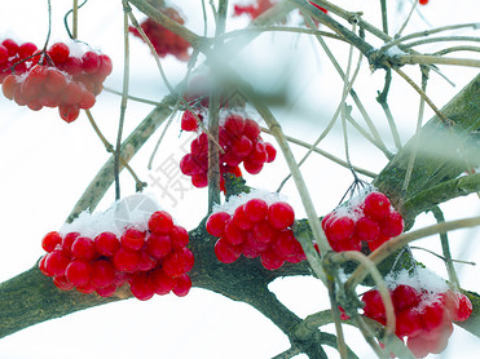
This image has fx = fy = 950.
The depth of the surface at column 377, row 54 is 324 millimeters.
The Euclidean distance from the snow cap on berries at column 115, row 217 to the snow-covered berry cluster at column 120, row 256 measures 19 millimeters.
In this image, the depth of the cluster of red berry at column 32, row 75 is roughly 394 millimeters.
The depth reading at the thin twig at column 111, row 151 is 396 millimeters.
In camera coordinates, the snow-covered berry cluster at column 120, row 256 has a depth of 368 millimeters.
